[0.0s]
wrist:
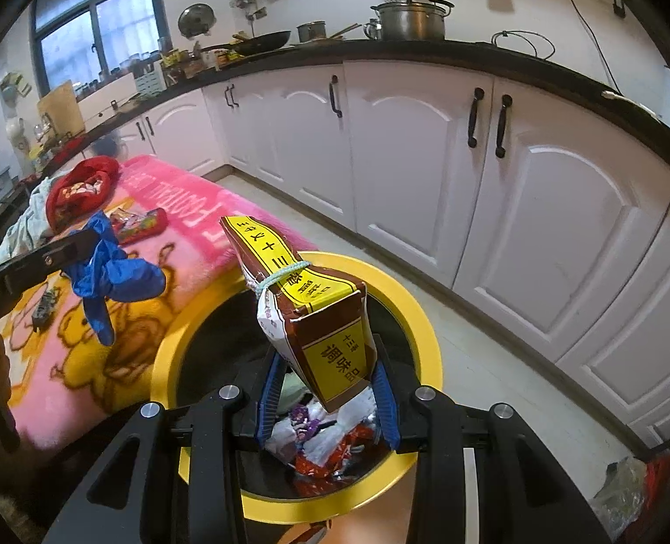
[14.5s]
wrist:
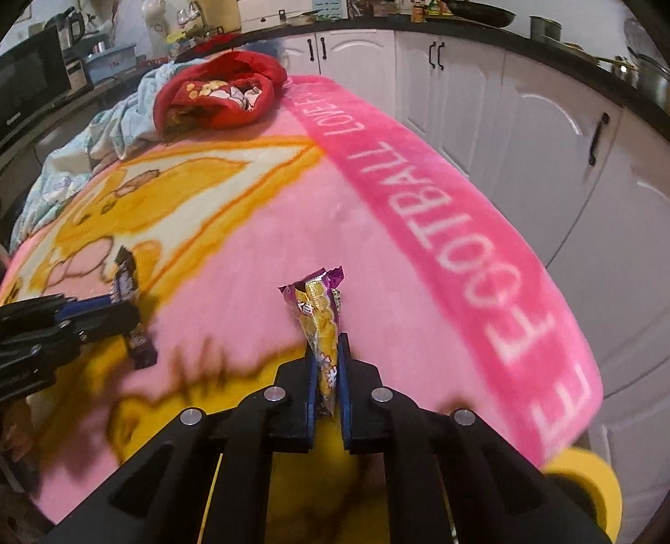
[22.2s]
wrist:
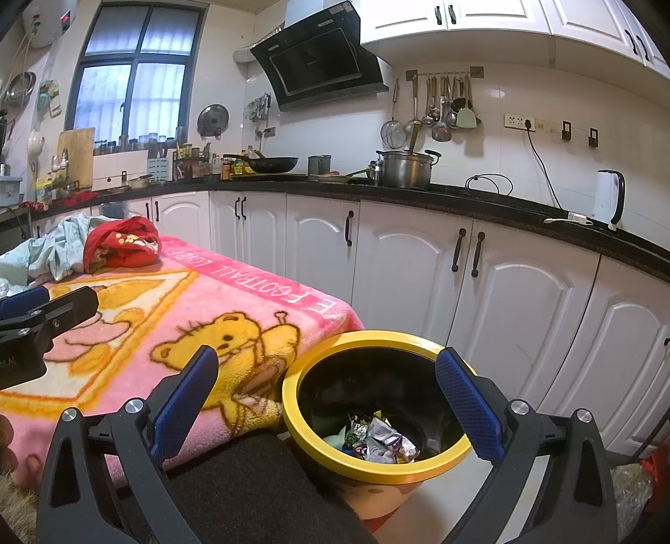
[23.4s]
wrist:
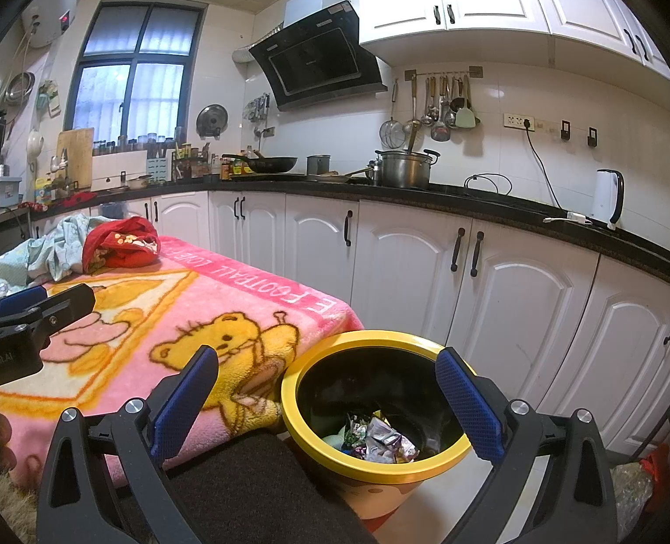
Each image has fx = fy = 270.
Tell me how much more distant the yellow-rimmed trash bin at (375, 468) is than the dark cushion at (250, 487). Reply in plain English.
The yellow-rimmed trash bin at (375, 468) sits 0.030 metres further back.
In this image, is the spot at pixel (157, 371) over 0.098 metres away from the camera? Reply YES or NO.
YES
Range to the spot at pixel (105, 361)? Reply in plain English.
Its depth is about 0.222 metres.
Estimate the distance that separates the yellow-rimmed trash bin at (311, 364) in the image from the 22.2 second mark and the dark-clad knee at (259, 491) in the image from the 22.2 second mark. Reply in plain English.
It's about 0.216 metres.
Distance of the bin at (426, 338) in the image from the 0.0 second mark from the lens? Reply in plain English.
The depth is 0.215 metres.
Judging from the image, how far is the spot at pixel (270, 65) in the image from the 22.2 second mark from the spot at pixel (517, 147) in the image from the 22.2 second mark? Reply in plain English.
That's roughly 1.646 metres.
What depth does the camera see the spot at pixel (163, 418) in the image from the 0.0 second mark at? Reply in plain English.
Approximately 0.060 metres.
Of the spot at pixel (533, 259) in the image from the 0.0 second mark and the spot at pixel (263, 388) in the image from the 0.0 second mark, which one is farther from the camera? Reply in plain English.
The farther one is the spot at pixel (533, 259) in the image from the 0.0 second mark.
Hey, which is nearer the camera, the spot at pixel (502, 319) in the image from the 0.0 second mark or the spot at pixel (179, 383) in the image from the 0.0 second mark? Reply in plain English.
The spot at pixel (179, 383) in the image from the 0.0 second mark, by the look of it.
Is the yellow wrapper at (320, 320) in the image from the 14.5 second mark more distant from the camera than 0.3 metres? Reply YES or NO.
NO
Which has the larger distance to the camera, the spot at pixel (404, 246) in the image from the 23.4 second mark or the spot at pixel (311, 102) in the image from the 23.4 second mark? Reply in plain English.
The spot at pixel (311, 102) in the image from the 23.4 second mark is the more distant one.
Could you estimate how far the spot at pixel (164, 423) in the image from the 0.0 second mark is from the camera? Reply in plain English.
I'd estimate 0.059 metres.
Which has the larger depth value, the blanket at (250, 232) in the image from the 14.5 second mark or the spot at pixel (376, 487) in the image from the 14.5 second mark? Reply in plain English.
My answer is the blanket at (250, 232) in the image from the 14.5 second mark.
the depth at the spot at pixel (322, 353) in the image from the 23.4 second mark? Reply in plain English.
The camera is 0.397 metres from the spot at pixel (322, 353) in the image from the 23.4 second mark.
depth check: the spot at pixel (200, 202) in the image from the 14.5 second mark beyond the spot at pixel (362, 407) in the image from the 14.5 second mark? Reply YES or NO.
YES
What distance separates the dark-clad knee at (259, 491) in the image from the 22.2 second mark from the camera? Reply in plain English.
Close to 0.170 metres.
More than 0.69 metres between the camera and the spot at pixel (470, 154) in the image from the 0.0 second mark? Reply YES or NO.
NO
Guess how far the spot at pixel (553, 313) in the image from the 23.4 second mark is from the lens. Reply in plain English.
Maybe 0.545 metres.
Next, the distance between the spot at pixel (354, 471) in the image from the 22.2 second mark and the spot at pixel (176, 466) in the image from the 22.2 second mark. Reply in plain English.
Just about 0.171 metres.
